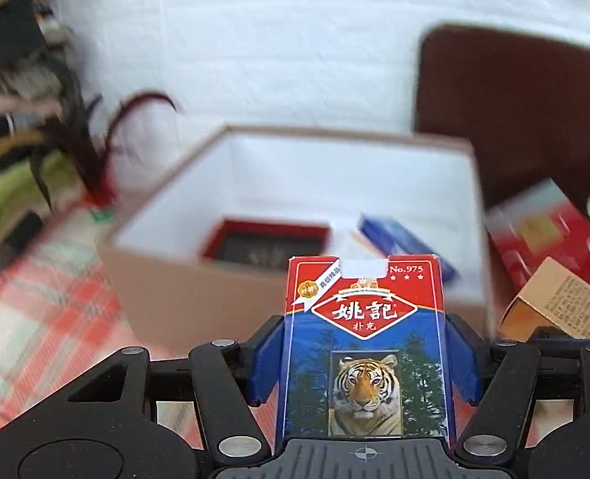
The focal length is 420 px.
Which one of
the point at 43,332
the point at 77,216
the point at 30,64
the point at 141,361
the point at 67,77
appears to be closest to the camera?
the point at 141,361

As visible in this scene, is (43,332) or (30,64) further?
(30,64)

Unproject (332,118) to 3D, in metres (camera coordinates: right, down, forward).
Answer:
(0.044, -0.149, 0.498)

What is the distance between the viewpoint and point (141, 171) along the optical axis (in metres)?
0.62

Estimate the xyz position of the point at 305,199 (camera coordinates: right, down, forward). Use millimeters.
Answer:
(14, -52, 540)

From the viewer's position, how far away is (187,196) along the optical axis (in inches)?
17.37

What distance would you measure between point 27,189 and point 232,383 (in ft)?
1.75

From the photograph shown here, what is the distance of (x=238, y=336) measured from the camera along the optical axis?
1.052 feet

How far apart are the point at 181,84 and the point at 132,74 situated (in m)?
0.08

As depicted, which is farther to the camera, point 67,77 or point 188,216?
point 67,77

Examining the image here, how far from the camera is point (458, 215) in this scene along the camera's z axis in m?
0.48

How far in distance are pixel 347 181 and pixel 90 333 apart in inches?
13.71

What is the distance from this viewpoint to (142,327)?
0.36 metres

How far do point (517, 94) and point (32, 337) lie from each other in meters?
0.61

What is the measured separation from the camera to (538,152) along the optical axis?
0.42 metres

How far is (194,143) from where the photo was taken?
0.57 m

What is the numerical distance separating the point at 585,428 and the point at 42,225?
661mm

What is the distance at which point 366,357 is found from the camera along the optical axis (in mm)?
122

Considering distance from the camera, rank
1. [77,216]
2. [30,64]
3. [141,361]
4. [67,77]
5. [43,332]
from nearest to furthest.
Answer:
[141,361], [43,332], [30,64], [67,77], [77,216]

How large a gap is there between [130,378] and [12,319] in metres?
0.45

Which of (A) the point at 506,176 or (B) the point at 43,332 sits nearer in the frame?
(B) the point at 43,332

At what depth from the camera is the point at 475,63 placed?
1.292ft

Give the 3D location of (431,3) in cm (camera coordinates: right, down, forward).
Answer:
(14.1, -25.9, 38.4)
